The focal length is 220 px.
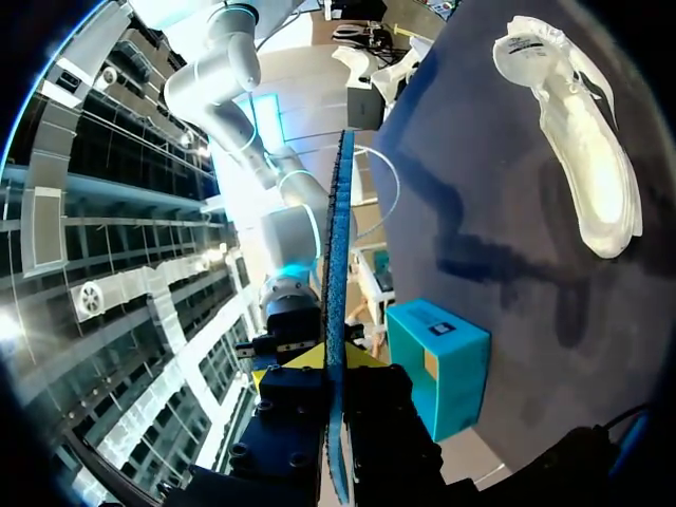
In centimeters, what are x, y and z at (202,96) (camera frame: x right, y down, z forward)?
(-23.8, -29.0, 26.5)

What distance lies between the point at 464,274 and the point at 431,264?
0.160 metres

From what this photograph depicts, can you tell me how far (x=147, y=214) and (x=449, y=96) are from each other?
5787mm

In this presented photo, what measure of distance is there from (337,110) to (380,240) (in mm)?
1457

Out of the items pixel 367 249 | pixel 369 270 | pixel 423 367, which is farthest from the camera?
pixel 367 249

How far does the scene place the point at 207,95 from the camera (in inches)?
10.54

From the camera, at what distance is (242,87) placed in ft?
0.906

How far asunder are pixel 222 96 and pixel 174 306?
542.4 centimetres

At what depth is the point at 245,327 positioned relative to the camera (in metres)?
6.487

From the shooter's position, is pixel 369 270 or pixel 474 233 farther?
pixel 369 270

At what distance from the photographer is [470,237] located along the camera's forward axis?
16.33 inches

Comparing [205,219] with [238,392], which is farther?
[205,219]

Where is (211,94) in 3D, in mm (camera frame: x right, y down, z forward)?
(-219, -290, 268)

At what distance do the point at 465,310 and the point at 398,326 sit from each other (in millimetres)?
304

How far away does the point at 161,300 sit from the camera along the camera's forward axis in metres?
3.514

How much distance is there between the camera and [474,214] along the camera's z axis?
38.5cm

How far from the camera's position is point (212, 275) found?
5931 mm

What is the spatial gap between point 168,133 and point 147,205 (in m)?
2.052

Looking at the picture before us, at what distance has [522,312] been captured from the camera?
0.922ft

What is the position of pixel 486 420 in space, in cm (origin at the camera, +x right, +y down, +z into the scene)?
(38.2, 41.1, 35.5)

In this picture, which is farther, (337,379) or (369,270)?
(369,270)

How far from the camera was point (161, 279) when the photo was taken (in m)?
3.638

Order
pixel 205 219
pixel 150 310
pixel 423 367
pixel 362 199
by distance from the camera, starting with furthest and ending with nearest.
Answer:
pixel 205 219
pixel 150 310
pixel 362 199
pixel 423 367
